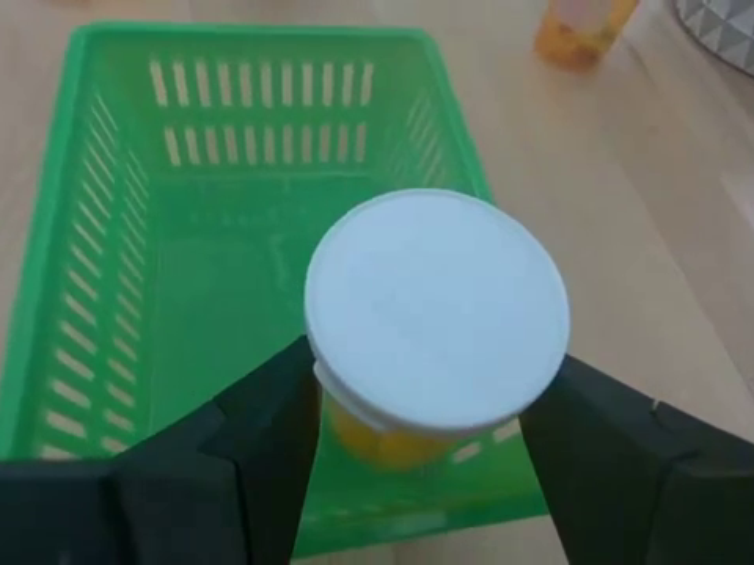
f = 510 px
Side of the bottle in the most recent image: right.
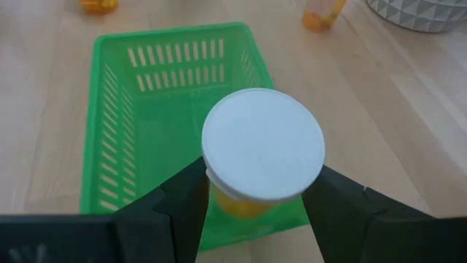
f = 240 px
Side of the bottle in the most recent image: right.
